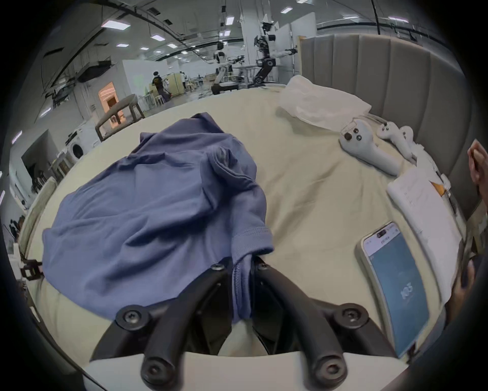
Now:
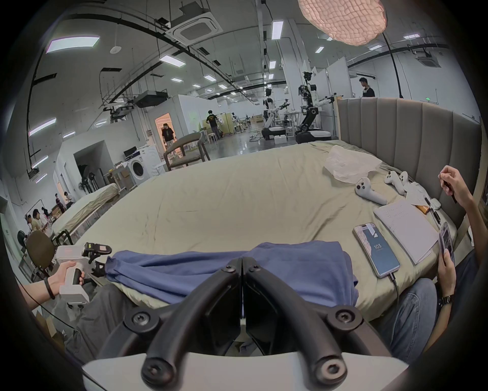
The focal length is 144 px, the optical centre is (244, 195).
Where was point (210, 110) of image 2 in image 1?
[156, 71]
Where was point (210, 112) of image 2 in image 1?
[156, 74]
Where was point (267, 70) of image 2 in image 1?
[224, 28]
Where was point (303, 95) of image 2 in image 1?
[259, 45]
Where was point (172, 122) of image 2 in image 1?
[116, 91]
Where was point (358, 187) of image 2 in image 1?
[348, 137]
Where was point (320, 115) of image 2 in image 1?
[278, 69]
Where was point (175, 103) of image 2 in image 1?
[118, 69]
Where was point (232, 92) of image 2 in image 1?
[184, 51]
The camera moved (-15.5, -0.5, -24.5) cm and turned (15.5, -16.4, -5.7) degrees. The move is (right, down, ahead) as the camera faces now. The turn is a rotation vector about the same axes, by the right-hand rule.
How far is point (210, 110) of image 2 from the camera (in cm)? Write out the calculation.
Match in image 1: (156, 71)
Lens distortion: too large to triangulate
Depth ≈ 681.5 cm
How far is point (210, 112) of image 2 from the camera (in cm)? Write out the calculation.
Match in image 1: (156, 74)
Lens distortion: too large to triangulate
Depth ≈ 659.5 cm
